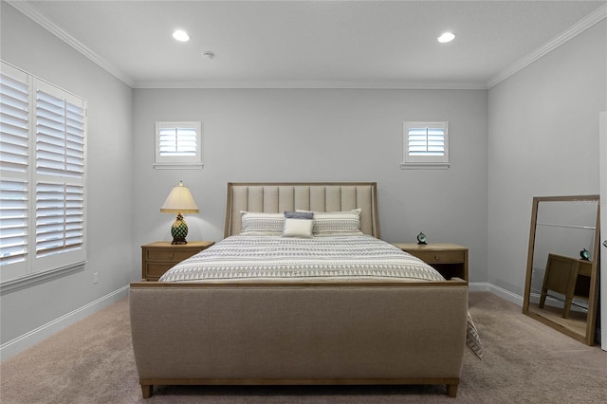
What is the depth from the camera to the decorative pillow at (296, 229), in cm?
344.9
